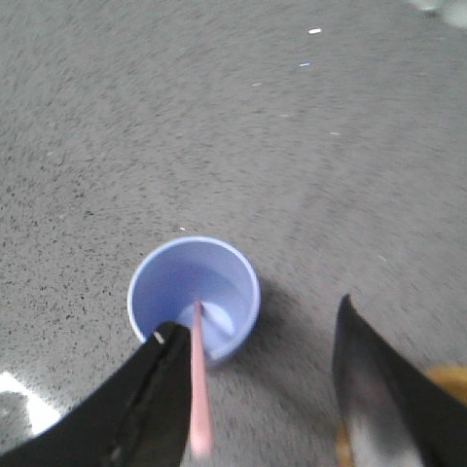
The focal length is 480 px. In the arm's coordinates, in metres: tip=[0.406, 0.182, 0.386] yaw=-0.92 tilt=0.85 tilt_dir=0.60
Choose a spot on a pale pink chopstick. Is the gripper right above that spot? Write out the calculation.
Pale pink chopstick: pixel (200, 432)
Going straight down, the gripper lands at: (245, 437)
Gap right in the image ≈ -0.019 m
Gap up in the image ≈ -0.012 m
Image right, in the arm's axes = (cos(yaw), sin(yaw)) = (cos(-0.92), sin(-0.92)) = (0.606, -0.796)
Image up, in the arm's axes = (-sin(yaw), cos(yaw)) = (0.796, 0.606)
Move = gap right × image right + gap up × image up = -0.019 × (0.606, -0.796) + (-0.012) × (0.796, 0.606) = (-0.021, 0.008) m
Goal = tip + move = (0.406, 0.182) + (-0.021, 0.008) = (0.385, 0.190) m
Distance to move = √((-0.021)² + 0.008²) = 0.022 m
Lined up (within 0.02 m)? 0.022 ≥ 0.02, so no
